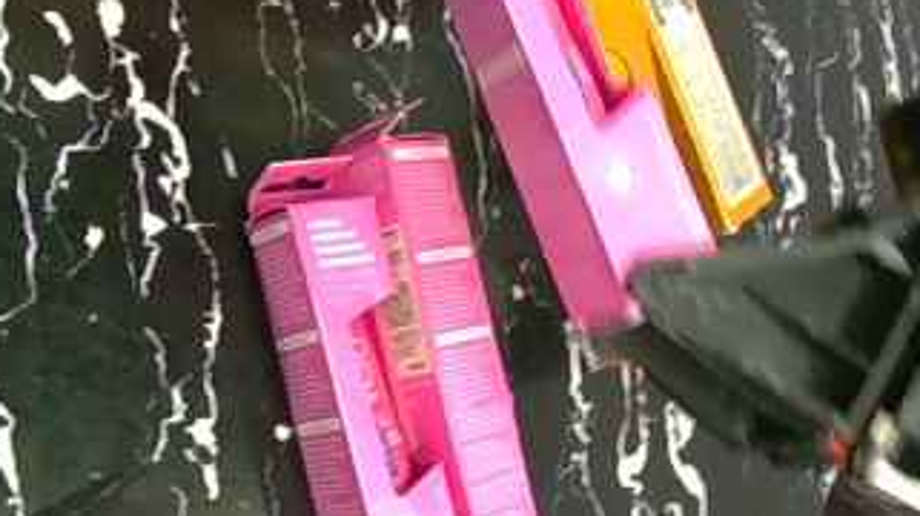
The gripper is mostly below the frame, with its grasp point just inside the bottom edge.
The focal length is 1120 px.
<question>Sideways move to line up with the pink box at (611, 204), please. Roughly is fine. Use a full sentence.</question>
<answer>I need to move sideways to line up with the pink box at (611, 204), and the move is 3 cm right.</answer>
